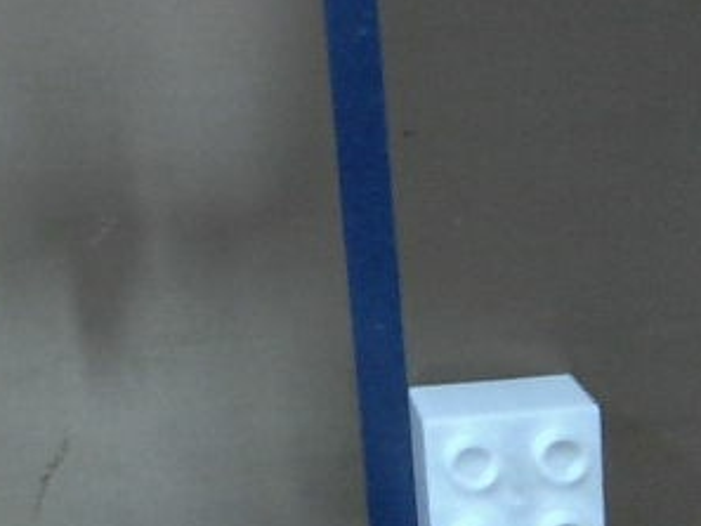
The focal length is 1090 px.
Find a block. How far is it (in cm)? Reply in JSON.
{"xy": [508, 449], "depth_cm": 20.1}
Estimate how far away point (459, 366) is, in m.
0.219
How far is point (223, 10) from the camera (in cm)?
20.9
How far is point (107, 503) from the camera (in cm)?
22.8
